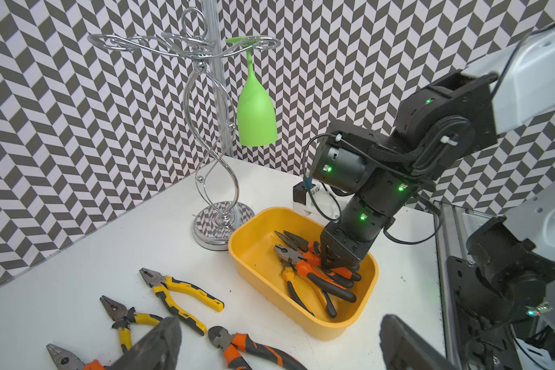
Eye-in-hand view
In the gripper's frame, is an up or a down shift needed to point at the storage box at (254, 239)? For pointing at the storage box at (254, 239), the required vertical shift in the end effector's frame is down.
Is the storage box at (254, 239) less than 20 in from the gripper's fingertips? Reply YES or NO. YES
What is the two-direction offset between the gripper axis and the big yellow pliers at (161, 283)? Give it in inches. Move the gripper 7.4 in left and 7.9 in down.
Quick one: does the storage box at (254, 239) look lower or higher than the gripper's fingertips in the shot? The storage box at (254, 239) is higher in the shot.
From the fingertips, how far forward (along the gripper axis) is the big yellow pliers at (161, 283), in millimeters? 206 mm more.
